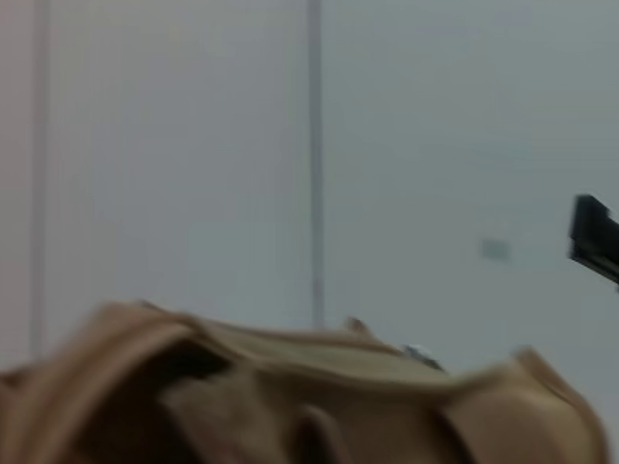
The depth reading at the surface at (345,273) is 99 centimetres.
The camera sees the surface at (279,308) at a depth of 93 centimetres.
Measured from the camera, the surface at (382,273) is 97 centimetres away.
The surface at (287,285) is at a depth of 94 centimetres.
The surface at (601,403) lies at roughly 88 centimetres from the camera.
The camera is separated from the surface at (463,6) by 94 centimetres.
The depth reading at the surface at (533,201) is 91 centimetres.
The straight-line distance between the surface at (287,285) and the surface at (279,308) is 3 centimetres.
